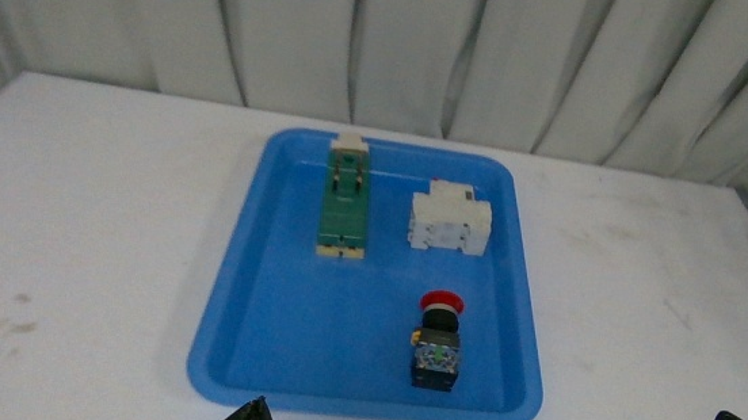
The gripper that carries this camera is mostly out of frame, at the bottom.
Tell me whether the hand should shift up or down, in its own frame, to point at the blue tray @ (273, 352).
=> Move the gripper down.
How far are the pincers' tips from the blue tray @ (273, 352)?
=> My estimate: 348 mm.
